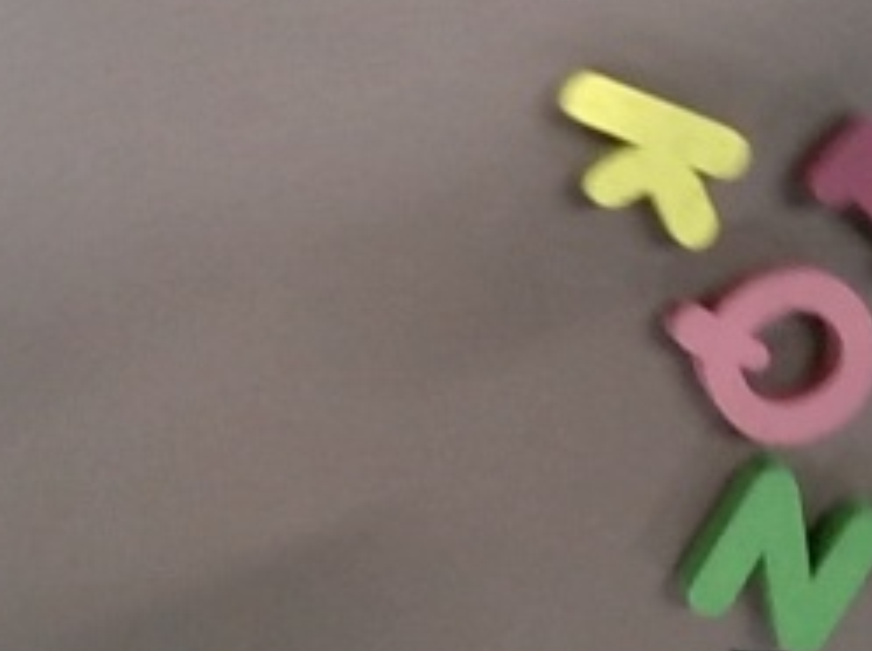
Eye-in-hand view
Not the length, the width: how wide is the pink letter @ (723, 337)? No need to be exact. Around 0.03 m across.
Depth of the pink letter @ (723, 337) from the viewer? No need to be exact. 0.24 m from the camera.
